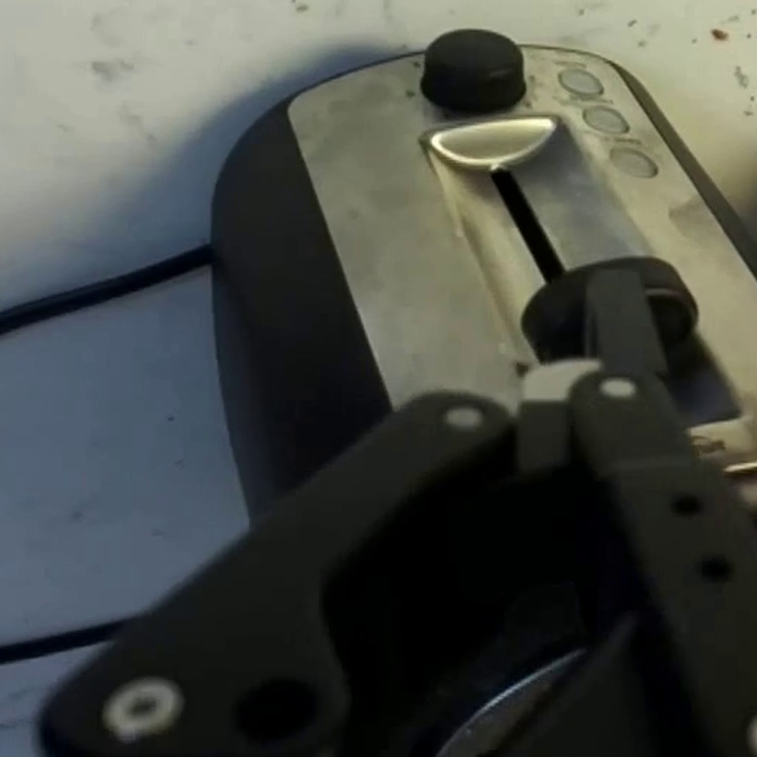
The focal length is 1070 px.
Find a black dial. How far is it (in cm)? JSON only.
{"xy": [473, 74], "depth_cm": 28.5}
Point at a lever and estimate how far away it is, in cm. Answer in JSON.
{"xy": [556, 315], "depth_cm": 22.8}
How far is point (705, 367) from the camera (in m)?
0.227
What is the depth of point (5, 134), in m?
0.303
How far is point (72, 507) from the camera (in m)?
0.401
